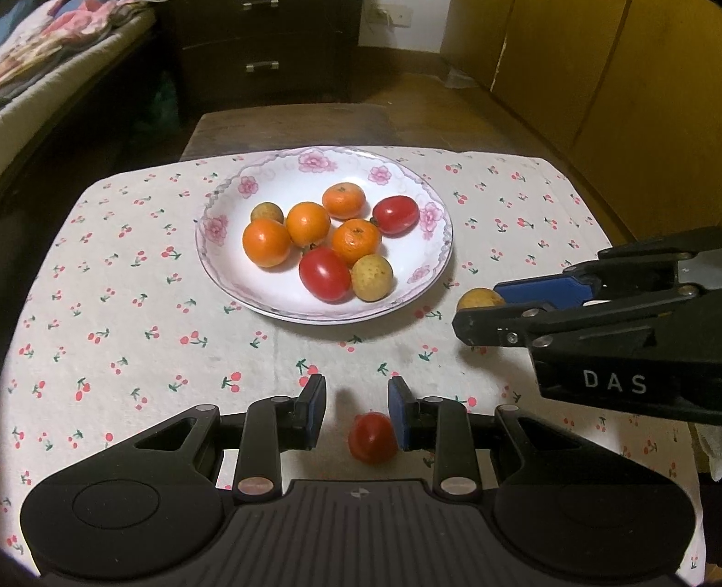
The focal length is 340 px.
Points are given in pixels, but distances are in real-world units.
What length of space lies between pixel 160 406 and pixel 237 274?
0.339 feet

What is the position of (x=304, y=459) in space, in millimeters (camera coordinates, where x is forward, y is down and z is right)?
(177, 93, -32)

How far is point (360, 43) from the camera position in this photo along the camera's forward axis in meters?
1.139

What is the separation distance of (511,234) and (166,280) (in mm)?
302

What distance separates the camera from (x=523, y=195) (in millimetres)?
339

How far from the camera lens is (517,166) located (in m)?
0.364

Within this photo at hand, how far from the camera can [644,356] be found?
0.064 meters

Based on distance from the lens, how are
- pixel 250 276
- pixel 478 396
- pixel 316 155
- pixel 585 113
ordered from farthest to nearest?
pixel 585 113 → pixel 316 155 → pixel 250 276 → pixel 478 396

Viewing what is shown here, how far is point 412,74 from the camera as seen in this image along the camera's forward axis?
4.169 feet

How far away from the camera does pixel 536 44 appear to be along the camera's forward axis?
2.272 ft

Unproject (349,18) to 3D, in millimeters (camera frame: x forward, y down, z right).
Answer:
(753, -786, -32)

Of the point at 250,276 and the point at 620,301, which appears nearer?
the point at 620,301

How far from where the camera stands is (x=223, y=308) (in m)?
0.229

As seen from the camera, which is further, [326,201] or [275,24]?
[275,24]

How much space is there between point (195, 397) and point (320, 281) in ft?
0.355

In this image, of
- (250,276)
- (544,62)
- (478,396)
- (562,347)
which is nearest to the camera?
(562,347)

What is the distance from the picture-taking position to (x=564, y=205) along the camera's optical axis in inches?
13.36

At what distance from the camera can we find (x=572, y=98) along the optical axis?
654 mm

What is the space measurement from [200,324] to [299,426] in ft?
0.488

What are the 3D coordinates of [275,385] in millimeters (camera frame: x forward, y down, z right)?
(201, 56, -53)

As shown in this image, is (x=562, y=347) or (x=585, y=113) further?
(x=585, y=113)

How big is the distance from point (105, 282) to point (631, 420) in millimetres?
446

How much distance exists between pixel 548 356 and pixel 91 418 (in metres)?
0.255
